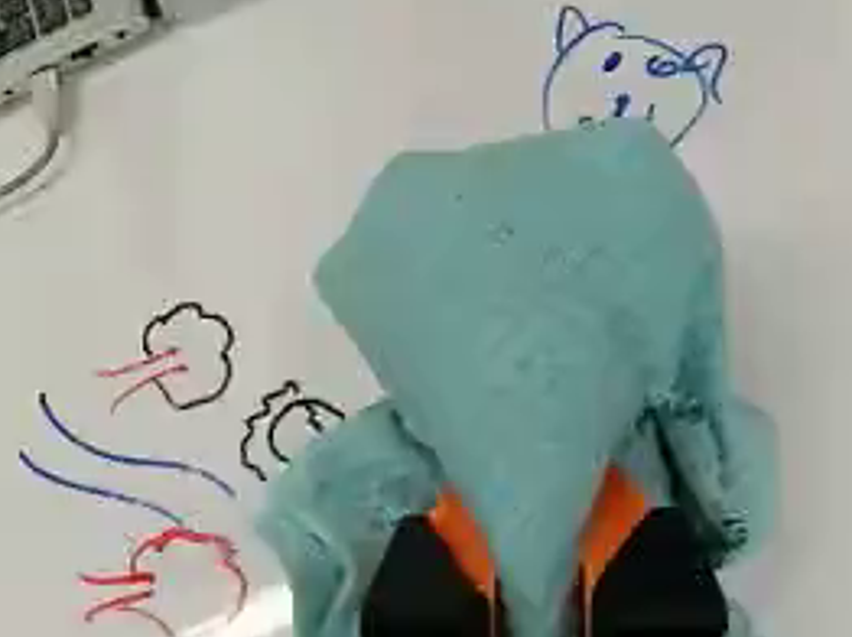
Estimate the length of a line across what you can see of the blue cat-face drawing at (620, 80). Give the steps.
True size ~ 7.6 cm
Endpoints: (552, 65), (716, 103)
Size in the image = sqrt((716 - 552)**2 + (103 - 65)**2) = 168 px
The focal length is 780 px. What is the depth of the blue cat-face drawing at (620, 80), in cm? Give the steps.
Distance from the camera = focal length * true size / size in the image = 780 * 7.6 / 168 = 35.3 cm
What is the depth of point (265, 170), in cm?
36.0
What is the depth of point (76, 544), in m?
0.32
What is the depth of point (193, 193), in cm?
36.2
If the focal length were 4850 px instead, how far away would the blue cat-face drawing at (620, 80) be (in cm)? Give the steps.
Distance from the camera = focal length * true size / size in the image = 4850 * 7.6 / 168 = 219.4 cm
